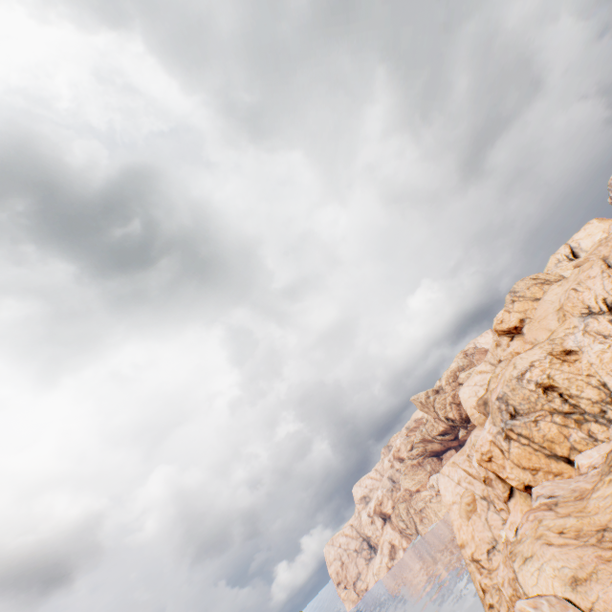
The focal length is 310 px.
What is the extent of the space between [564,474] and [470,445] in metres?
23.2

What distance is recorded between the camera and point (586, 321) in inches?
1750

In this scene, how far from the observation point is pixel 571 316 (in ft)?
154

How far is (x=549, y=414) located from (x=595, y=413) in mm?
4711

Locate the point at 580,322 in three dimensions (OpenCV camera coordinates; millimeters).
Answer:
(40514, 2466, 45094)

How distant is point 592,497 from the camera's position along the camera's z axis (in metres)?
25.0

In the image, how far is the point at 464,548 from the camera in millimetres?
63188

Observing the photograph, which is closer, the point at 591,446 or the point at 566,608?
the point at 566,608

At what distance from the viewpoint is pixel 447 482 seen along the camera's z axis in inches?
2756

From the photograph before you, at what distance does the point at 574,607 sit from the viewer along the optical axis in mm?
19016

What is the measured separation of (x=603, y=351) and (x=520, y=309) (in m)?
24.9

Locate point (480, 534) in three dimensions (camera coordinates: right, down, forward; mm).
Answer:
(35039, 45790, 61438)

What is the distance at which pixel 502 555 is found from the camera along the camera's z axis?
49000mm

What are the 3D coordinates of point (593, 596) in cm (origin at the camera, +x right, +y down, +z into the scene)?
(1797, 1815, 1914)

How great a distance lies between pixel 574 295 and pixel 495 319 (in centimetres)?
2403

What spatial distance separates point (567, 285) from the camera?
4981 cm

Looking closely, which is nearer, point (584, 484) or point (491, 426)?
point (584, 484)

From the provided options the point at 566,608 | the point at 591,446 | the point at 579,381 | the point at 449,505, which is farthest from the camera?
the point at 449,505

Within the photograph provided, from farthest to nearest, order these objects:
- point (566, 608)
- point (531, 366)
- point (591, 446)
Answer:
point (531, 366), point (591, 446), point (566, 608)

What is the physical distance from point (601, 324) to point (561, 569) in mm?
35686

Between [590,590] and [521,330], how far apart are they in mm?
53527

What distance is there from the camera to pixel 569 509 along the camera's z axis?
1006 inches

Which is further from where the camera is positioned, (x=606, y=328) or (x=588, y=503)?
(x=606, y=328)
